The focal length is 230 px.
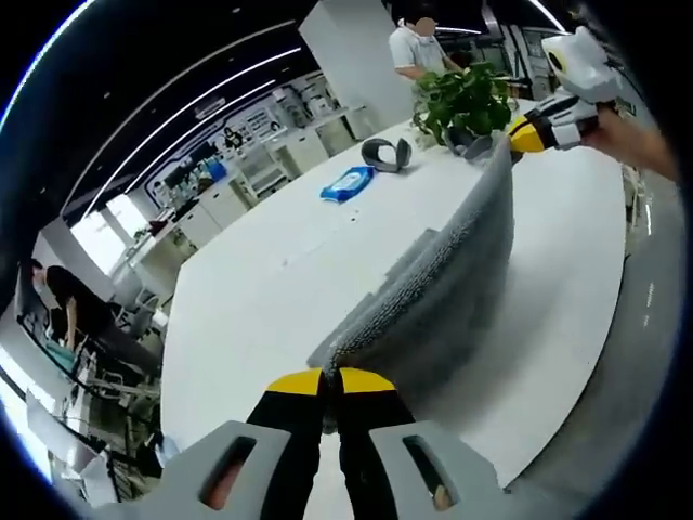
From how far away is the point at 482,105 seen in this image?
1.484ft

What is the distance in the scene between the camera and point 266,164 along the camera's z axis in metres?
2.425

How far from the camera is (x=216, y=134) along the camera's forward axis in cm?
473.1

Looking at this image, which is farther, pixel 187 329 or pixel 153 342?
pixel 153 342

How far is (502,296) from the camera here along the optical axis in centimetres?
26.8

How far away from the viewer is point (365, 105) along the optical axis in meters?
2.795

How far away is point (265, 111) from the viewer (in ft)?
16.166

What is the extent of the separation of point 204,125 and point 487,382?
267.87 inches

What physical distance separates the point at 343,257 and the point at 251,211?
2.193 ft

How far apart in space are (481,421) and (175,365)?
663 millimetres

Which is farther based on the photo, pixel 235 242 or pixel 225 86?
pixel 225 86

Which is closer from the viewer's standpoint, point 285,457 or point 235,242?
point 285,457

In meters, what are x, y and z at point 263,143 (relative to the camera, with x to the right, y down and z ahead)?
(-0.904, -1.449, 2.395)

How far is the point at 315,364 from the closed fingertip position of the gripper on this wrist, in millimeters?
225

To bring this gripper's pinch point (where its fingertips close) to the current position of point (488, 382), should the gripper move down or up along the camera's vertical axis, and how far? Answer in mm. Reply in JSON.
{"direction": "down", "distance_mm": 92}

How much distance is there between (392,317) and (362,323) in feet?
0.055

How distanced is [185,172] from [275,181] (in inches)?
162.29

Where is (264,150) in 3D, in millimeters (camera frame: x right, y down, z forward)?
(-872, -1342, 2377)

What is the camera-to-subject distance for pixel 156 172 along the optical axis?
436.1 cm

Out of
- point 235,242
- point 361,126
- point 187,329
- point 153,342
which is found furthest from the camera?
point 361,126

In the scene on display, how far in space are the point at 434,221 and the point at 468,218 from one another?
1.104ft

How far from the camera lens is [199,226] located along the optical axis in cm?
234.5

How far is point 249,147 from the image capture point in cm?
258.0

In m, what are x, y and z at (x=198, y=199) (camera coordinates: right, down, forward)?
(-1.704, -0.778, 2.346)

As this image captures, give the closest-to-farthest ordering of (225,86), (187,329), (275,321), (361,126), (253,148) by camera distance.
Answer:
(275,321) < (187,329) < (253,148) < (361,126) < (225,86)

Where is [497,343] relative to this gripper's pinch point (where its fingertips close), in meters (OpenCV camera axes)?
(0.206, 0.052, 0.105)

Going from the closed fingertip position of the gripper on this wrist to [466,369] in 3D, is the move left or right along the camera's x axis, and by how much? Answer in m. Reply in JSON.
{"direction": "right", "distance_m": 0.159}
